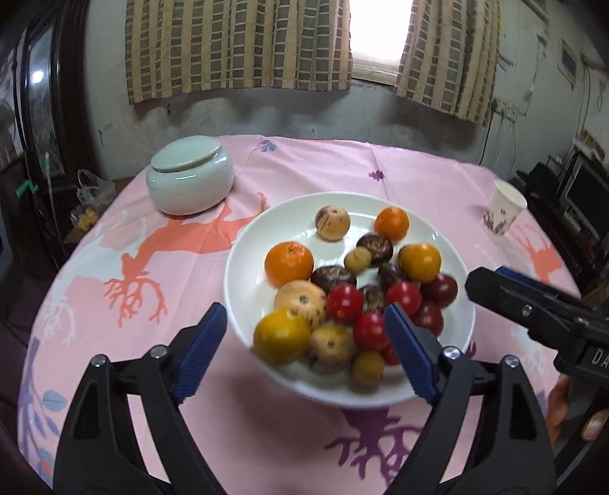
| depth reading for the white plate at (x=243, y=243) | 232 mm |
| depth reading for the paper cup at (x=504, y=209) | 268 mm |
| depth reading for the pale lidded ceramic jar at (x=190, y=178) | 269 mm |
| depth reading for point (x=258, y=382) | 162 mm |
